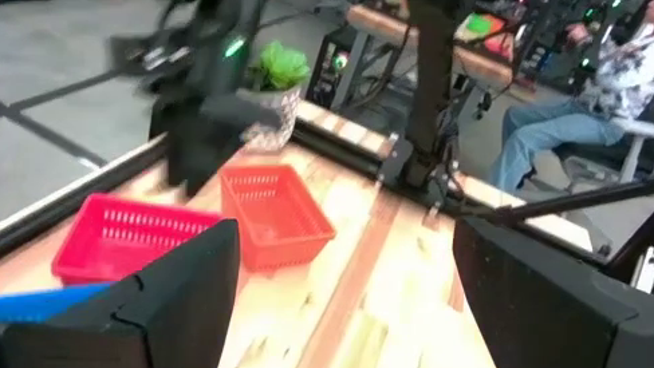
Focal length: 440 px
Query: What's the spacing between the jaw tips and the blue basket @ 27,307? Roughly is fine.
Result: About 0.37 m.
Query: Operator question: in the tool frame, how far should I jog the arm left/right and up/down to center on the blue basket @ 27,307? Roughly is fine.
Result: Left 0.25 m / down 0.18 m.
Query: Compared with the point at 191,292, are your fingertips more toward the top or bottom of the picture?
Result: Top.
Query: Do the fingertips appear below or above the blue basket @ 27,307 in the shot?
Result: Above.
